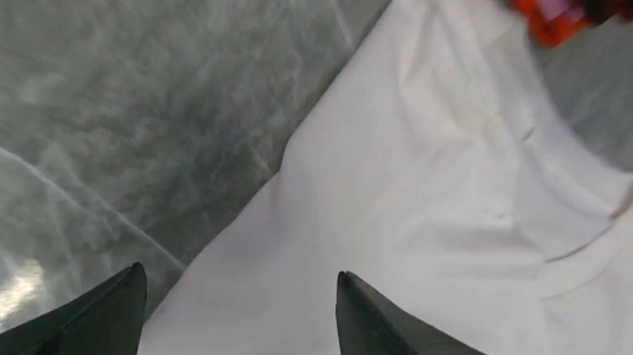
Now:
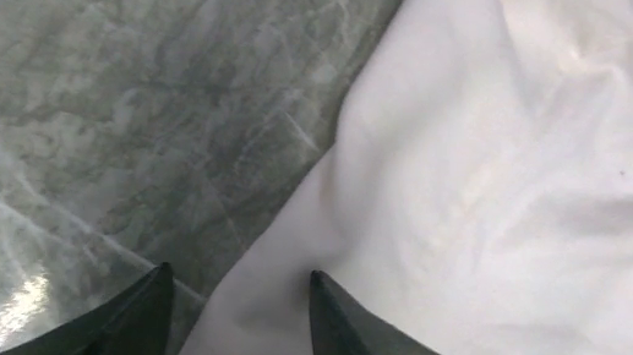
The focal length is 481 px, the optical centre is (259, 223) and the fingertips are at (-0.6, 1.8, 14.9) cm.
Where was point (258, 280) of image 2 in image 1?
[221, 256]
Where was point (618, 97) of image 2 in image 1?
[480, 156]
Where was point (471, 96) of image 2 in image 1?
[377, 146]
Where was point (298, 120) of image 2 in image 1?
[257, 150]
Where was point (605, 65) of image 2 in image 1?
[472, 133]
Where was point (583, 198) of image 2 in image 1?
[456, 225]
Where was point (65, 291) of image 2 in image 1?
[86, 247]
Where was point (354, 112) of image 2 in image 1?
[296, 148]
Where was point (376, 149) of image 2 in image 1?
[308, 175]
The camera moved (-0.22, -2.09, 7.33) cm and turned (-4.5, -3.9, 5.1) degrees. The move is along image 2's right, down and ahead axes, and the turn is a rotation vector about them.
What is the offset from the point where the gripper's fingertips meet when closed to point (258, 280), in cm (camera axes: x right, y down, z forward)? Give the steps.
Same point in image 1: (221, 256)
Lens distortion: small
Corrected for the turn = (221, 256) rotated by (4.5, 3.9, -5.1) degrees = (255, 220)
Parallax in y = 220 - 280 = -60 px
Pixels from centre = 220 - 223 = -3 px
Depth = (focal length · move down - pixels from centre · move ahead) / parallax = (481 · (-2.09) - (-3) · 7.33) / (-60) = (-1005.29 - (-21.99)) / (-60) = -983.3 / (-60) = 16.4 cm
Right of the camera = (x - centre x) · depth / focal length = (258 - 259) · 16.4 / 481 = 0.0 cm
Down from the camera = (y - centre y) · depth / focal length = (280 - 223) · 16.4 / 481 = 1.9 cm
From the fingertips = (right, down, depth) - fingertips = (0.0, 1.9, 16.4) - (-0.6, 1.8, 14.9) = (0.6, 0.1, 1.5) cm
Would the fingertips close on that exact spot? maybe
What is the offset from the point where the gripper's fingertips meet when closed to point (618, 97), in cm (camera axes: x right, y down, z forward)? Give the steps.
Same point in image 1: (480, 156)
Lens distortion: small
Corrected for the turn = (480, 156) rotated by (4.5, 3.9, -5.1) degrees = (516, 92)
Parallax in x = 516 - 618 = -102 px
Pixels from centre = 516 - 259 = 257 px
Depth = (focal length · move right - pixels from centre · move ahead) / parallax = (481 · (-0.22) - 257 · 7.33) / (-102) = (-105.82 - 1883.81) / (-102) = -1989.63 / (-102) = 19.5 cm
Right of the camera ≈ 14.8 cm
Down from the camera ≈ -5.2 cm
From the fingertips = (right, down, depth) - fingertips = (14.8, -5.2, 19.5) - (-0.6, 1.8, 14.9) = (15.4, -7.0, 4.6) cm
Would the fingertips close on that exact spot? no
